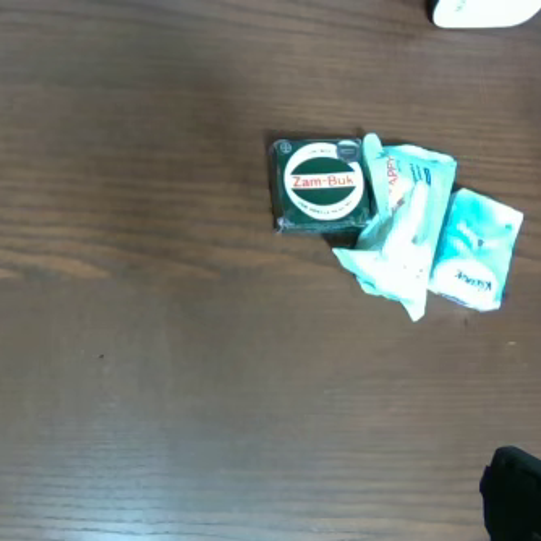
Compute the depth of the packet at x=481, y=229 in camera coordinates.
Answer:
36.3 centimeters
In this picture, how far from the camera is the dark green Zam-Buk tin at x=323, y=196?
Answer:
36.1 centimeters
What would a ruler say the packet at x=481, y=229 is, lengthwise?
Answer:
7.7 centimeters
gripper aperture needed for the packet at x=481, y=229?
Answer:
5.1 centimeters
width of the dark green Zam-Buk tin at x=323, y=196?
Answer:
6.4 centimeters
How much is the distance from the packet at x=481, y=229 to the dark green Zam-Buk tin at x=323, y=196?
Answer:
11.3 centimeters
